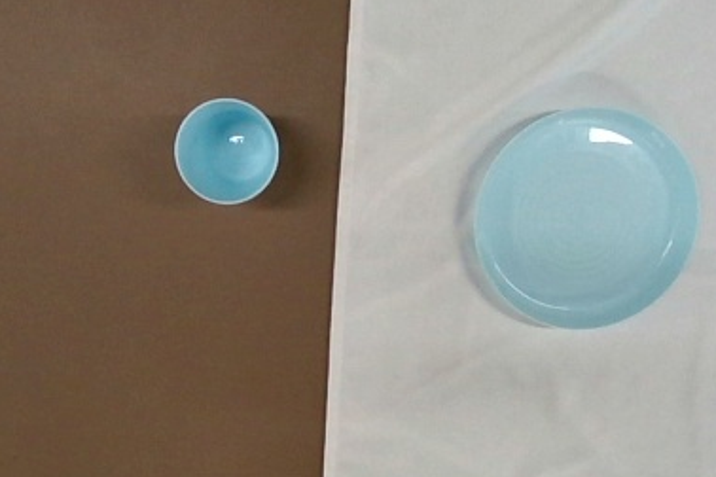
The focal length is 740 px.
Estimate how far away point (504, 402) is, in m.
0.654
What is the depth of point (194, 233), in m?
0.633
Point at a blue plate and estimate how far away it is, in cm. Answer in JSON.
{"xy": [584, 218], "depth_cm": 61.3}
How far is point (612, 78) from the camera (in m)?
0.597
